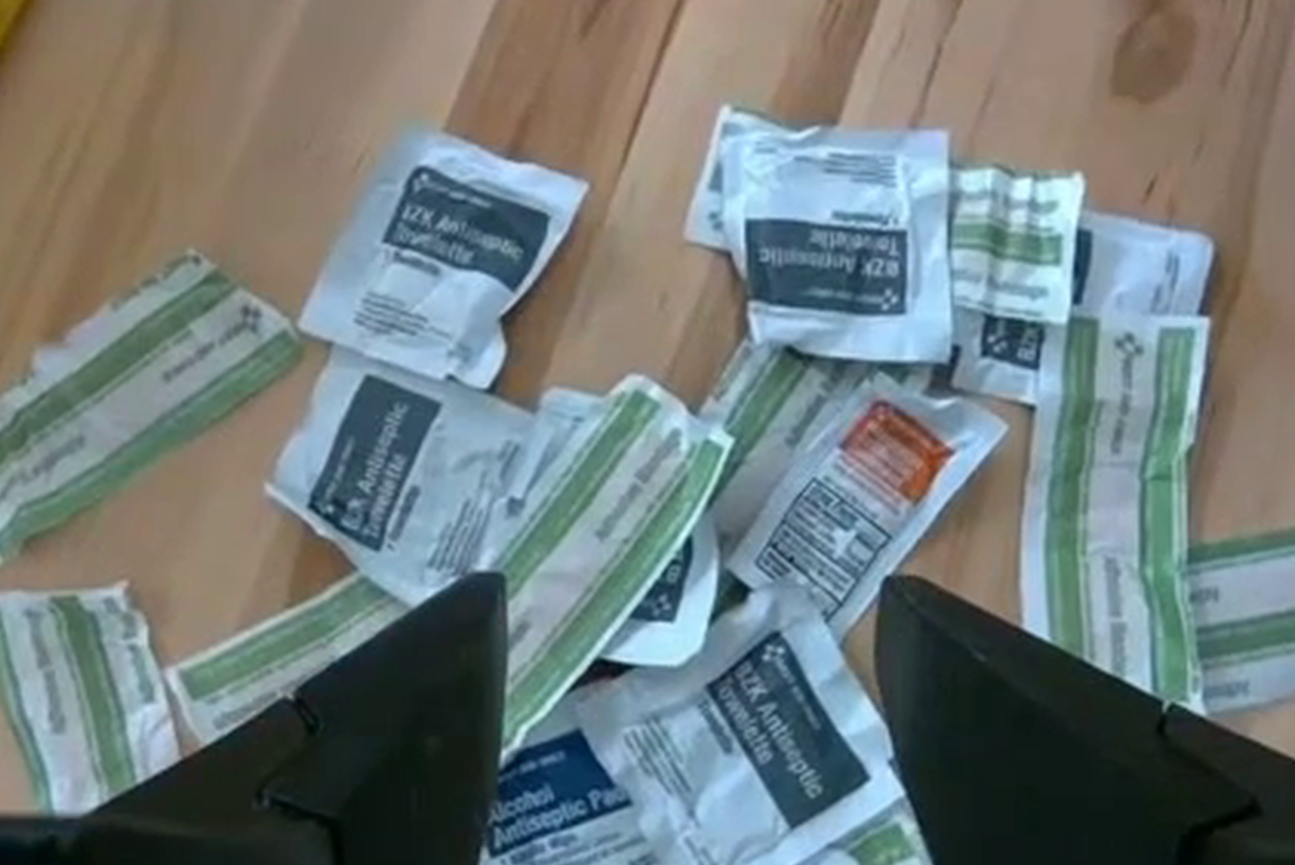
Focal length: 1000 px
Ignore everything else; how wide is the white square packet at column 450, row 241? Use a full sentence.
From the image, the width of the white square packet at column 450, row 241 is estimated at 0.044 meters.
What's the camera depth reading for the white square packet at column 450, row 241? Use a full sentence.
The range from the camera to the white square packet at column 450, row 241 is 0.229 meters.
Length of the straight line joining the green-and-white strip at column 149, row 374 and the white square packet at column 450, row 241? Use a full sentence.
The green-and-white strip at column 149, row 374 and the white square packet at column 450, row 241 are 0.075 meters apart.
